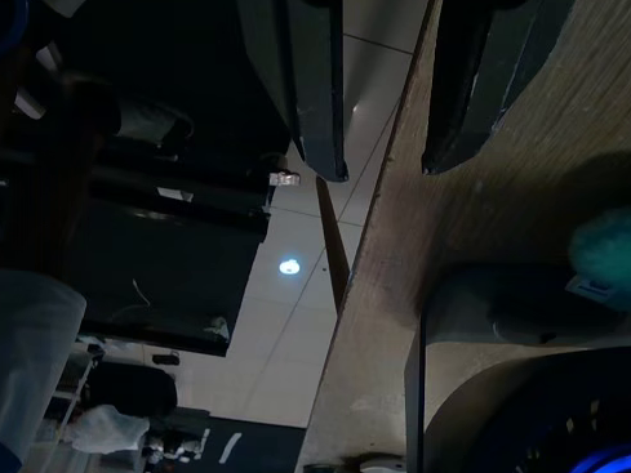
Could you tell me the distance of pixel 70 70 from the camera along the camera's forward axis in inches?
42.60

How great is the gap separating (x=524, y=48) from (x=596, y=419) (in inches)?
5.43

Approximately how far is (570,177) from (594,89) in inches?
1.42

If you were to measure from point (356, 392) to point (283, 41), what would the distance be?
0.326 metres

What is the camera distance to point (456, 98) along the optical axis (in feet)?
0.264

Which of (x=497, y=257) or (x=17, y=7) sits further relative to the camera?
(x=17, y=7)

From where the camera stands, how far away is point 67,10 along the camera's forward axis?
0.938 meters

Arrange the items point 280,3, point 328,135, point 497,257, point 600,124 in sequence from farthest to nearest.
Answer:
point 497,257, point 600,124, point 328,135, point 280,3

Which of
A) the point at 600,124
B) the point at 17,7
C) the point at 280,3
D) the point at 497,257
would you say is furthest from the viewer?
the point at 17,7

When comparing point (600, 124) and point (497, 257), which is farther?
point (497, 257)

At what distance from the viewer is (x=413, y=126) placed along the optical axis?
153mm

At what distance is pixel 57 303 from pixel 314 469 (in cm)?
46.0

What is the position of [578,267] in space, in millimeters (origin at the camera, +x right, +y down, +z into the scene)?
(89, 10, 171)

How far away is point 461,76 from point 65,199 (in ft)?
3.224

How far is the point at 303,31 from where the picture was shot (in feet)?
0.232

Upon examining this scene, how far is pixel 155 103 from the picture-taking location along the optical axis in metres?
1.145

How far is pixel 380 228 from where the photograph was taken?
0.199m

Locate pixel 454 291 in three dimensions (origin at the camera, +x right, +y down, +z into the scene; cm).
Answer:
(5.9, 2.3, 21.8)

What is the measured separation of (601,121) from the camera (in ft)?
0.463

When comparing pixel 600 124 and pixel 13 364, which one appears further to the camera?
pixel 13 364

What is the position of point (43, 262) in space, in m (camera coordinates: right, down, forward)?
(-0.431, 0.040, 0.842)

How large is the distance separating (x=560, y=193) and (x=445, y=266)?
0.195 feet

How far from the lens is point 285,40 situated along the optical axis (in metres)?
0.072
